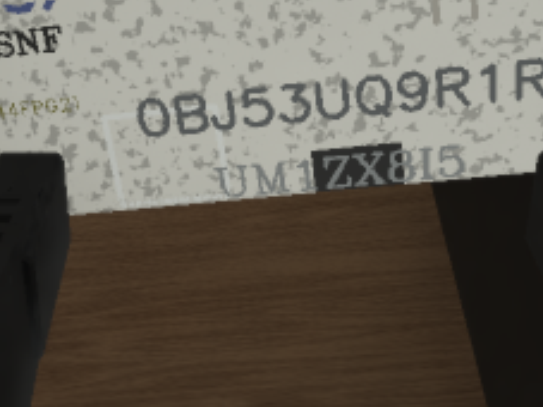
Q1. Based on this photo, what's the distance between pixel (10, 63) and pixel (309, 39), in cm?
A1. They're about 8 cm apart.

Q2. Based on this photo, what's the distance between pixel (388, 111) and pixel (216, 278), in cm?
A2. They're about 51 cm apart.

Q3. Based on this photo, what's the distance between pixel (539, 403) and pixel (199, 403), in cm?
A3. They're about 26 cm apart.

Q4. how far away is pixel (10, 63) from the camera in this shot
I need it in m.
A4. Roughly 0.27 m.

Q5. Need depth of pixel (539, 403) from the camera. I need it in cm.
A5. It's about 47 cm away.

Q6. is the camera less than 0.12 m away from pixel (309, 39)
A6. No.

